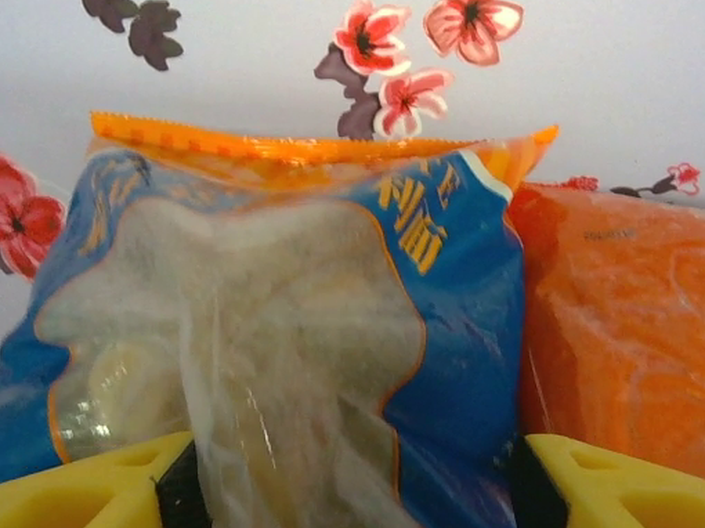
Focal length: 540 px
<question>Check which of the spot at pixel x=585, y=467 and the spot at pixel x=690, y=71 is farther from the camera.</question>
<answer>The spot at pixel x=690, y=71 is the farther one.</answer>
<question>Is the camera closer to the spot at pixel x=3, y=216 than to the spot at pixel x=629, y=82? (Y/N)</question>
<answer>N</answer>
<question>How much farther from the viewer is the spot at pixel x=57, y=14 than the spot at pixel x=495, y=151?</question>
<answer>About 142 millimeters.</answer>
<question>Quick one: depth of the spot at pixel x=549, y=115?</question>
<answer>362 millimeters.</answer>
<question>Estimate the true distance between the spot at pixel x=549, y=115 and the spot at pixel x=3, y=216.</question>
<answer>Just about 402 millimeters.</answer>
